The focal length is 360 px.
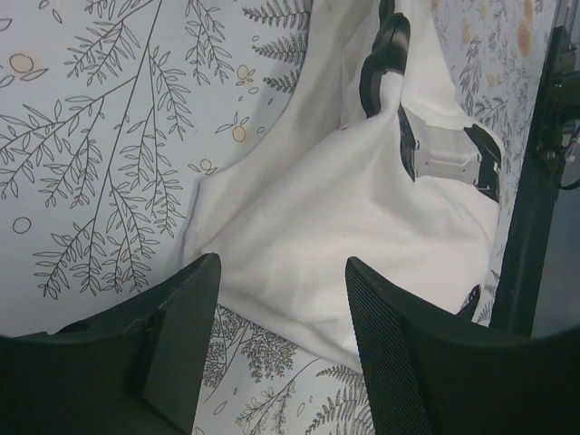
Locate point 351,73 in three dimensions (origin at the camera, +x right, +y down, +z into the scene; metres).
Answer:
(0.044, -0.094, 0.227)

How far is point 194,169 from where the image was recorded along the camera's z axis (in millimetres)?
178

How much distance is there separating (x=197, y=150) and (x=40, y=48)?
0.074 metres

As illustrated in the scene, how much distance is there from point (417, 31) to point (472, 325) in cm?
21.6

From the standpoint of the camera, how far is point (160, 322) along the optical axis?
8.2cm

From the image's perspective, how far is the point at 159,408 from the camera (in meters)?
0.081

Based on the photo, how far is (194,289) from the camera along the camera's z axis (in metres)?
0.111

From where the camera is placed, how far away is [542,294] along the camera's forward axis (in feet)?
1.561

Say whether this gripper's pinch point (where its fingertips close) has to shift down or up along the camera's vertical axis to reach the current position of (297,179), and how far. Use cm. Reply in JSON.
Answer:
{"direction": "up", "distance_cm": 3.8}

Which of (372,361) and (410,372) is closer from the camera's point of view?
(410,372)

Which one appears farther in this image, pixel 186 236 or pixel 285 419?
pixel 285 419

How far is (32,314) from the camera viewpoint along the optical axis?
0.458 ft

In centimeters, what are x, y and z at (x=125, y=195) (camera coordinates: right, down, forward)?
(-7.1, -1.1, 15.9)

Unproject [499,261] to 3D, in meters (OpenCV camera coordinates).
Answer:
(0.242, 0.045, 0.393)

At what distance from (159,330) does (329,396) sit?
19.3 cm

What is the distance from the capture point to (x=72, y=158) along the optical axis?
146 millimetres

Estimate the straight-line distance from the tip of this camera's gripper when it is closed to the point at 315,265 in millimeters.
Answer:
47

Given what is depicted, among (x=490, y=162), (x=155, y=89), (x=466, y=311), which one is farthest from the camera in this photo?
(x=490, y=162)

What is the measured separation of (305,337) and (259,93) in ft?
0.474

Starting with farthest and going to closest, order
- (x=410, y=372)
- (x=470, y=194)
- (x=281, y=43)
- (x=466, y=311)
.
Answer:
(x=470, y=194)
(x=466, y=311)
(x=281, y=43)
(x=410, y=372)

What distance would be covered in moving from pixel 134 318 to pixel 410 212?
0.176 meters

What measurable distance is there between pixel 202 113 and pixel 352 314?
121 mm

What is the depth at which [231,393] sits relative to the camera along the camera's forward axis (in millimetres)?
194

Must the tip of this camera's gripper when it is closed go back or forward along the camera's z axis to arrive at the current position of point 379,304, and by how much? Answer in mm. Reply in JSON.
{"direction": "back", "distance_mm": 53}

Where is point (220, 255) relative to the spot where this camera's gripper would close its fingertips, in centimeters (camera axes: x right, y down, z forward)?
(-2.8, -0.2, 1.8)

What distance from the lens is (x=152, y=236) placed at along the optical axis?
0.167m

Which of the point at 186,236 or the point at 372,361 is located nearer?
the point at 372,361
